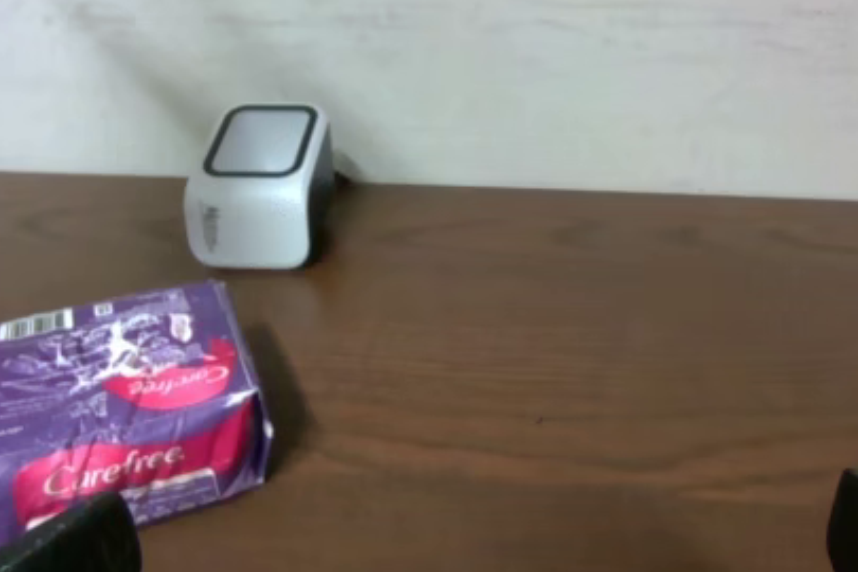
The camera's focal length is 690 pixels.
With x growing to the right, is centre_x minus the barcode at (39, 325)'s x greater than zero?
Yes.
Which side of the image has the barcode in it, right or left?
Left.
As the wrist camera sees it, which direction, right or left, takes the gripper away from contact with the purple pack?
Right.
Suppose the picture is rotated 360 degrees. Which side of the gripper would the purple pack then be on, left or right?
Left.
